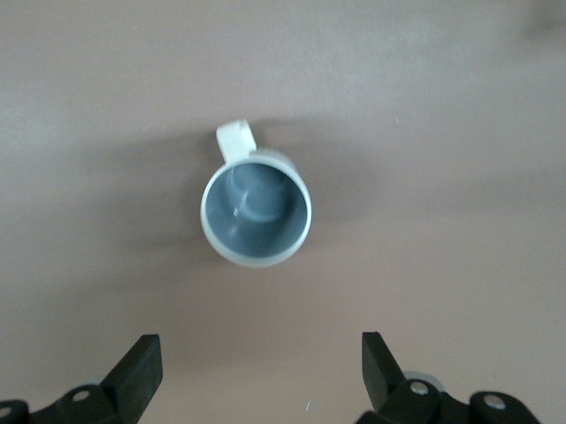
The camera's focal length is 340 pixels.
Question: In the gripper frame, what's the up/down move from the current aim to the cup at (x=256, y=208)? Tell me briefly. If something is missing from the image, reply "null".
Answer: Approximately 4.3 centimeters up.

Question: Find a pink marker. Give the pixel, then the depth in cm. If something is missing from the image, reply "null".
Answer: null

